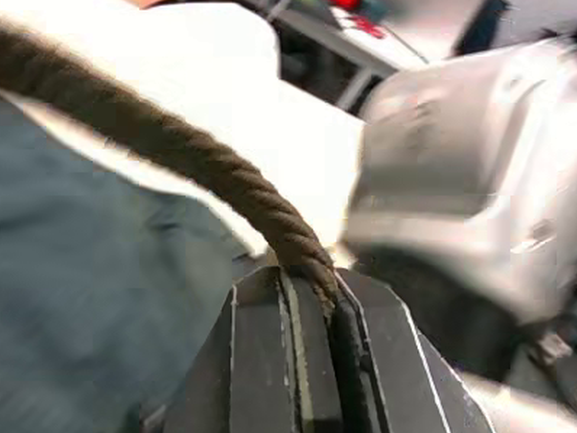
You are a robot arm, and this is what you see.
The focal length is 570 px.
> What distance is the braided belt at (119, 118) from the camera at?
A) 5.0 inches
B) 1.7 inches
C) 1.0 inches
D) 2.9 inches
D
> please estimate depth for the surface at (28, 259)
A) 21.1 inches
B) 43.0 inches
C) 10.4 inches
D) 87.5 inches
C
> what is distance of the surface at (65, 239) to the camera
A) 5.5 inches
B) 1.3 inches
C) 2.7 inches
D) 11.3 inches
D
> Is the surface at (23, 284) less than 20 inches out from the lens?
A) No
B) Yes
B
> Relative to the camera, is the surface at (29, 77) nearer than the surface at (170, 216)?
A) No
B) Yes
B
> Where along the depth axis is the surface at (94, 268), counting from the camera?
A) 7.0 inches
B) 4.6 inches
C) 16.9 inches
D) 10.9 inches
D
